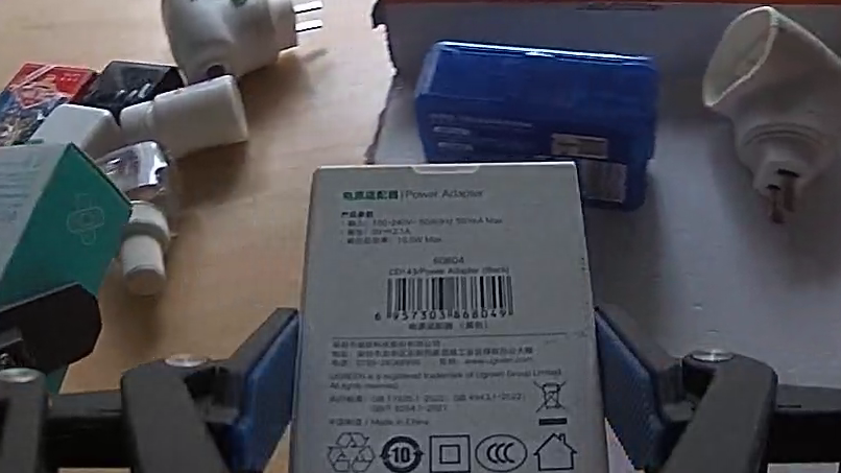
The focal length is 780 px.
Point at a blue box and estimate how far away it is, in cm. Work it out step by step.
Position in the image: (487, 105)
Edge pixels: (417, 115), (654, 134)
Apparent size = sqrt((654 - 417)**2 + (134 - 115)**2) = 238 px
Actual size ~ 8.4 cm
Depth = focal length * actual size / apparent size = 780 * 8.4 / 238 = 27.5 cm
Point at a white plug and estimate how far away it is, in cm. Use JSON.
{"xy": [777, 81], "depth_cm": 27.2}
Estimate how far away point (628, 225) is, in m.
0.289
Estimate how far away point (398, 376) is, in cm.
12.3
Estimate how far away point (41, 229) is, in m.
0.161
